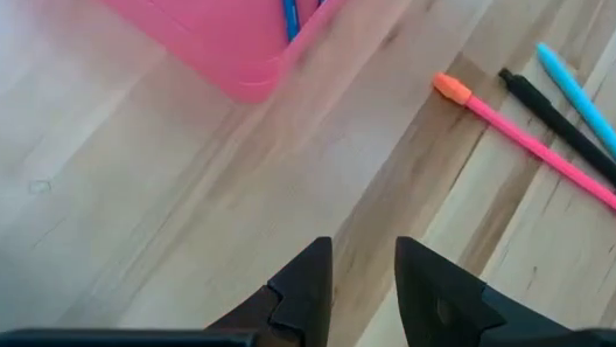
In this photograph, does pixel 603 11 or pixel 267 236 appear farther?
pixel 603 11

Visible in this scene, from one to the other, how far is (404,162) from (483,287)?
0.158 metres

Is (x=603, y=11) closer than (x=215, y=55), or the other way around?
(x=215, y=55)

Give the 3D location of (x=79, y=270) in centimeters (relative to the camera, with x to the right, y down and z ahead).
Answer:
(-11.3, 4.8, 19.3)

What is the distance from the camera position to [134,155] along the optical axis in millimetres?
205

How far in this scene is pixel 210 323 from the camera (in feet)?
0.645

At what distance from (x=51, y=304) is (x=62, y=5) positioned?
0.508ft

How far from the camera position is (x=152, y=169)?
20.5 centimetres

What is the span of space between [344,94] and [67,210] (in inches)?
6.31

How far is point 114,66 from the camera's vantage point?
0.212 meters

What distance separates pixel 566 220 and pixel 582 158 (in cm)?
4.6

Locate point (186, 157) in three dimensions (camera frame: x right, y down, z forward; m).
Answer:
(-0.065, -0.009, 0.209)

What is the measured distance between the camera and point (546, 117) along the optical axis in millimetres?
242

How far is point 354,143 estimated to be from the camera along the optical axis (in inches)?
8.78

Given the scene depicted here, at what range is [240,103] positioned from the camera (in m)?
0.218

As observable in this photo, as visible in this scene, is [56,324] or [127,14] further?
[127,14]

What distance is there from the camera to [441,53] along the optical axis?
24.1 centimetres

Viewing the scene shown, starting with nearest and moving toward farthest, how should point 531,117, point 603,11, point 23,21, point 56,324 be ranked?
1. point 56,324
2. point 23,21
3. point 531,117
4. point 603,11

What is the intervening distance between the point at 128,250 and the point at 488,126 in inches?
8.77

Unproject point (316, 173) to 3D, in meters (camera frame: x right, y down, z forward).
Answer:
(0.006, 0.000, 0.217)

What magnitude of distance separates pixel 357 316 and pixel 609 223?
0.608ft

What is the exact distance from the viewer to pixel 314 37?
9.06 inches

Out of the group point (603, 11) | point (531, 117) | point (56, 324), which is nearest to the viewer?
point (56, 324)
